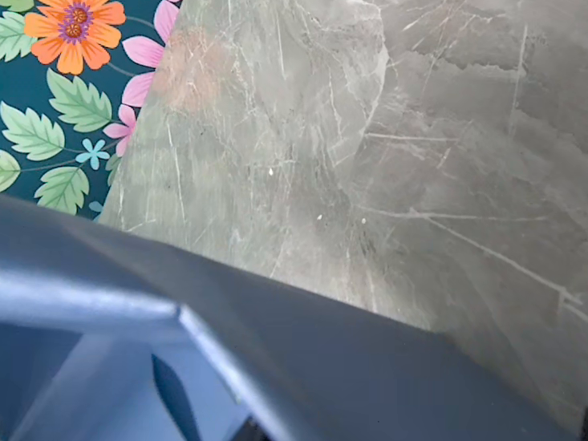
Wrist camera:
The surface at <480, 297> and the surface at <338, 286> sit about 9.4 cm from each other.
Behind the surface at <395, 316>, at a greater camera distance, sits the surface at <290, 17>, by 14.6 cm.
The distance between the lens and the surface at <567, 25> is 20.7 cm.
